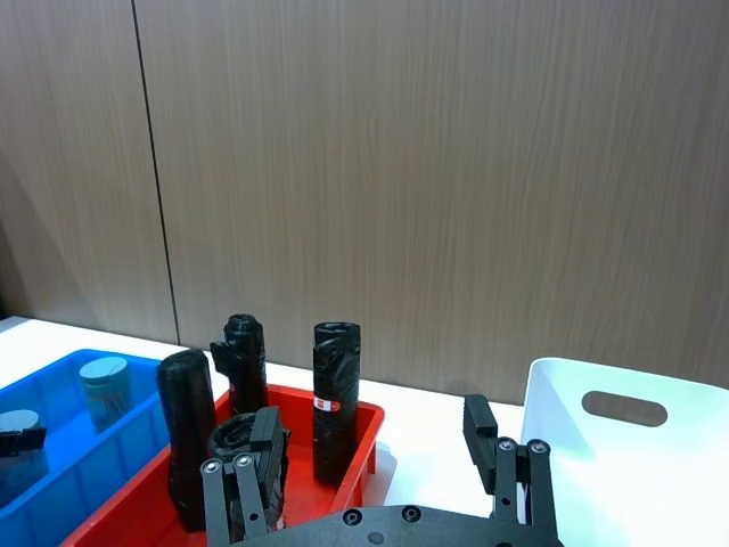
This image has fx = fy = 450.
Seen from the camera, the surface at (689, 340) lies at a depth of 50.3 centimeters.
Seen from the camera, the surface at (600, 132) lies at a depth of 46.9 centimeters.
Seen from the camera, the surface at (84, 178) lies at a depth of 69.9 centimeters.
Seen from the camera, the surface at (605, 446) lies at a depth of 47.8 centimeters.
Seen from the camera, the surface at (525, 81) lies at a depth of 47.7 centimeters.
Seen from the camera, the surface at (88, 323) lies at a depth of 79.8 centimeters.
